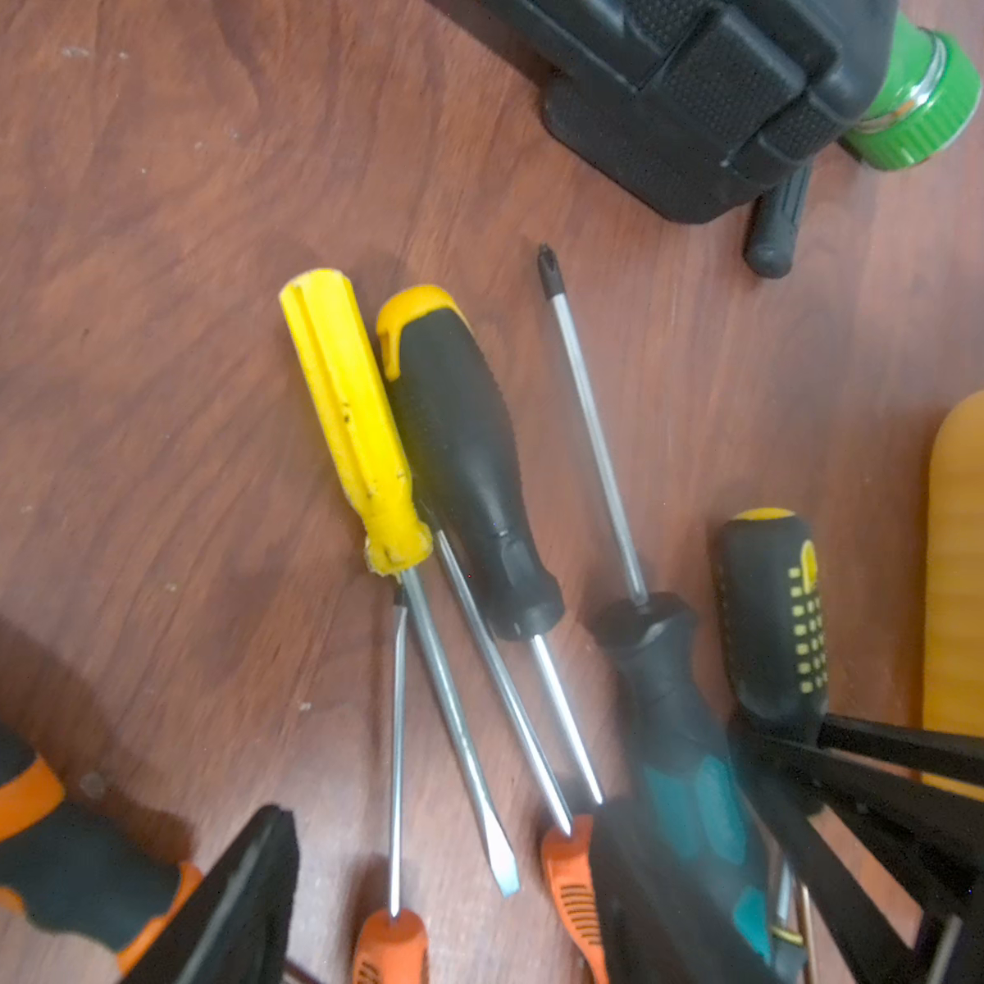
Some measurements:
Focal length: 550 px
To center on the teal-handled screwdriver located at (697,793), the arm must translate right.
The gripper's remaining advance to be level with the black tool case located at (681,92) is 11.0 cm.
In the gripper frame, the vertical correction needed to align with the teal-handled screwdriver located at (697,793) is 4.7 cm down.
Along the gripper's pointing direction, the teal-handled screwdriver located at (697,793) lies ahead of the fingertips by 3.9 cm.
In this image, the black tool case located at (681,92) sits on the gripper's right.
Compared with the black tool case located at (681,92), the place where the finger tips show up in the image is lower.
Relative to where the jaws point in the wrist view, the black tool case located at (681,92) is 11.3 cm up.
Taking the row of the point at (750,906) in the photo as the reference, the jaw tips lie above it.
